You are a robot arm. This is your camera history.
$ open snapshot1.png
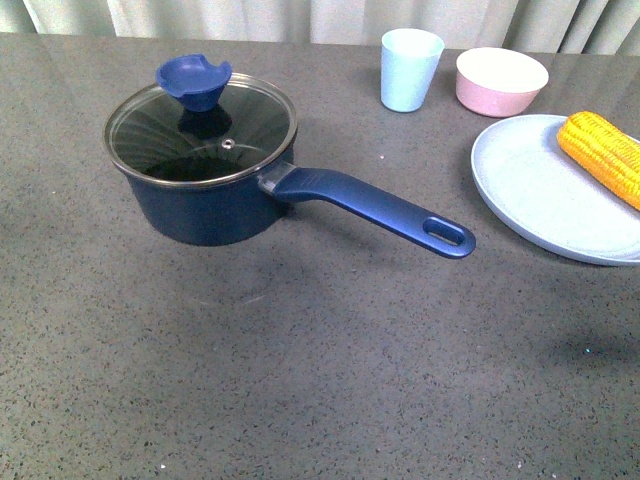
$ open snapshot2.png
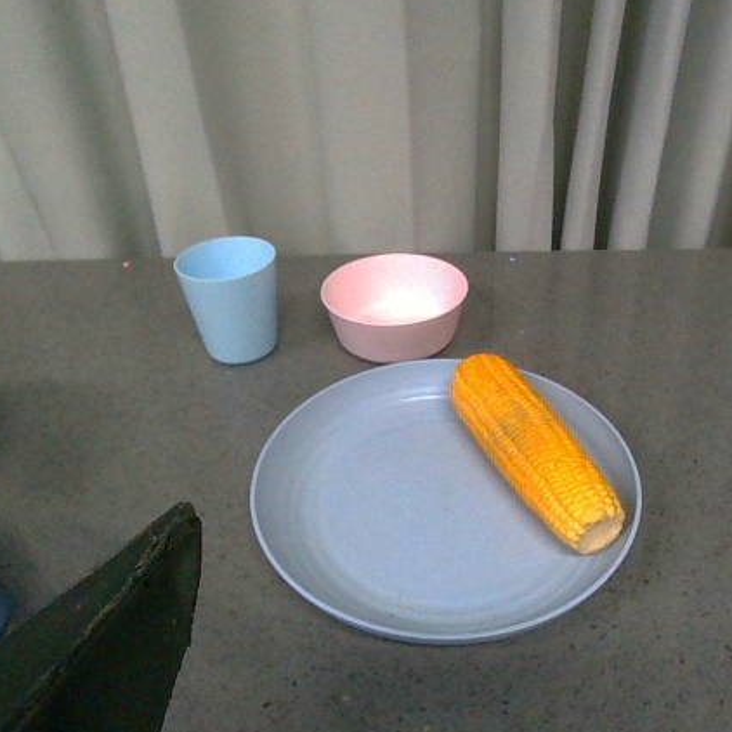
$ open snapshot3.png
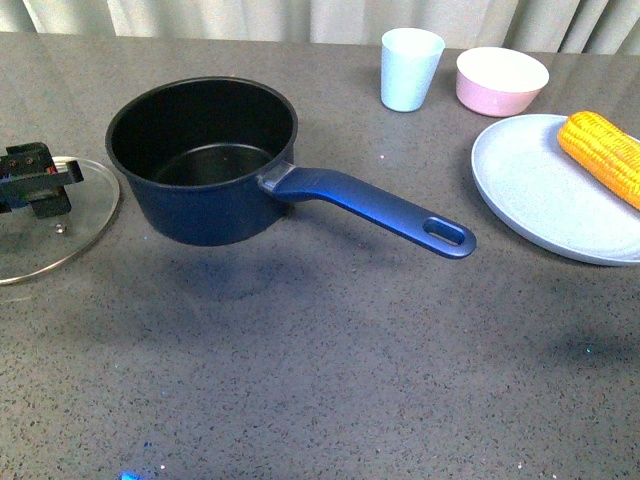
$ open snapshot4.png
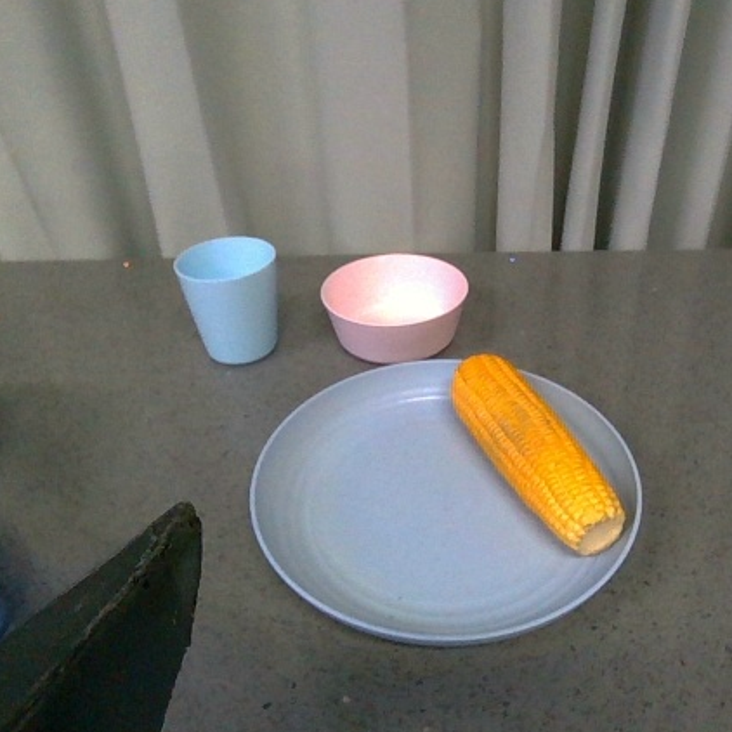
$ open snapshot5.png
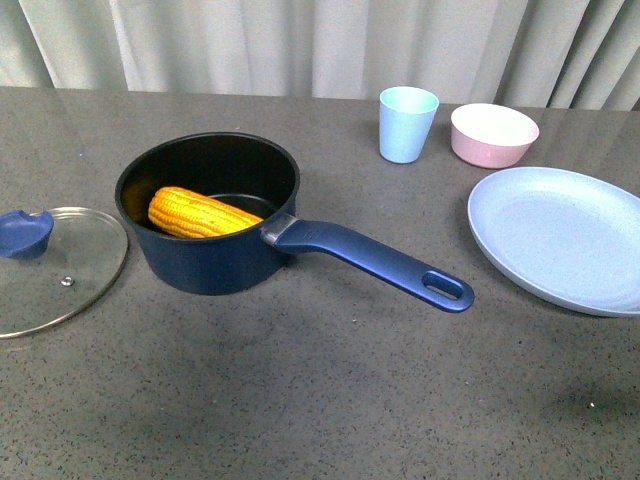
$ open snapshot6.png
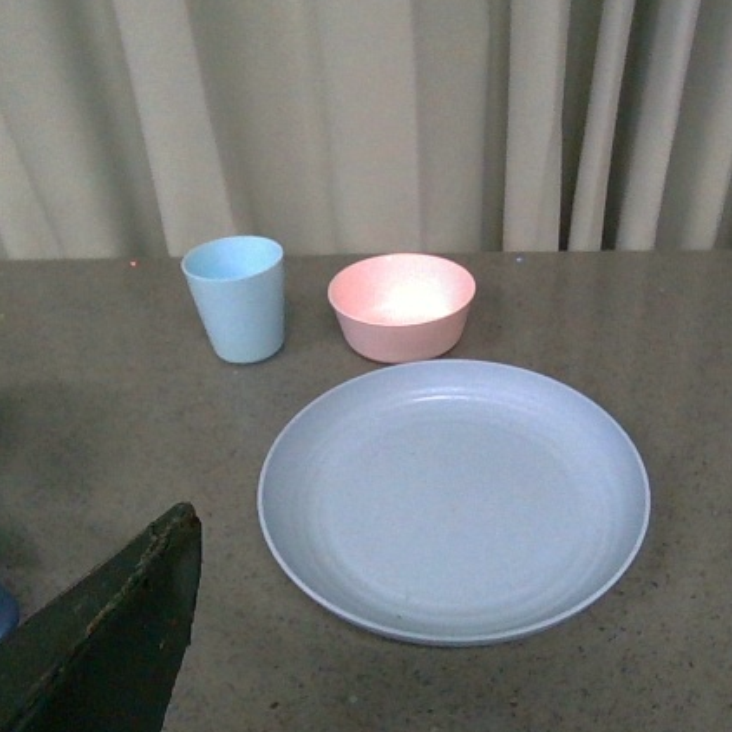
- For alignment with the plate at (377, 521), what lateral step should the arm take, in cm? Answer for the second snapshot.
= 3.8 left
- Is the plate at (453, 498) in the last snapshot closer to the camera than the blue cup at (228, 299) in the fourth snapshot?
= Yes
